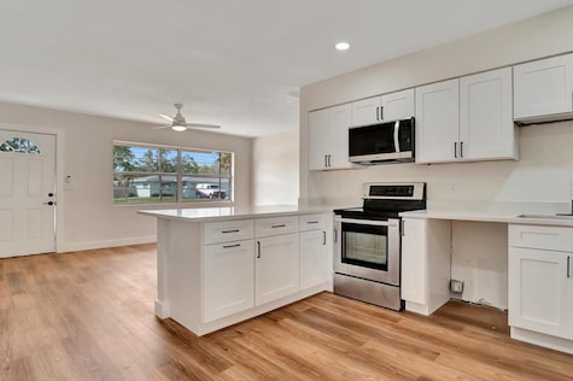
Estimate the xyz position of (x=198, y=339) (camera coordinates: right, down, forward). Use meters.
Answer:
(-0.65, 1.14, 2.51)

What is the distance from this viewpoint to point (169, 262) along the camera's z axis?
291 centimetres

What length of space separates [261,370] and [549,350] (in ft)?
6.62

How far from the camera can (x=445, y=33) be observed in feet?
8.73

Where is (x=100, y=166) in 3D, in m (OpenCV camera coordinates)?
(-3.44, -0.45, 6.34)

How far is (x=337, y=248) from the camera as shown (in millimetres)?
3392

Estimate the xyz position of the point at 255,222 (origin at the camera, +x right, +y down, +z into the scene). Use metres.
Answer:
(-0.26, 0.28, 2.82)

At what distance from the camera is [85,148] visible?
243 inches

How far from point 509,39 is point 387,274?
2311 mm

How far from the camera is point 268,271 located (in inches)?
115

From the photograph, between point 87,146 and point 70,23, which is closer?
point 70,23

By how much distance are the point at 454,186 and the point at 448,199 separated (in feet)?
0.48

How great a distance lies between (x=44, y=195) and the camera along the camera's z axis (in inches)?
228

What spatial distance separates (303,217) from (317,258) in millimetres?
513

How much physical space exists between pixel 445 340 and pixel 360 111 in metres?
2.42

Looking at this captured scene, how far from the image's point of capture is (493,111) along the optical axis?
8.34ft

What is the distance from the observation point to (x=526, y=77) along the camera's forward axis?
237 centimetres

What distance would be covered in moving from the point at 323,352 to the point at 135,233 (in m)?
5.58

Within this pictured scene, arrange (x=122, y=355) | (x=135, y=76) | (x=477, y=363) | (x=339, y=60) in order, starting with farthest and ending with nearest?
(x=135, y=76) → (x=339, y=60) → (x=122, y=355) → (x=477, y=363)

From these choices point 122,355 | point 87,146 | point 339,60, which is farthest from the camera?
point 87,146

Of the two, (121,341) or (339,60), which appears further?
(339,60)

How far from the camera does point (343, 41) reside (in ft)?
9.59

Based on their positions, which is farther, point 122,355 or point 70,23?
point 70,23
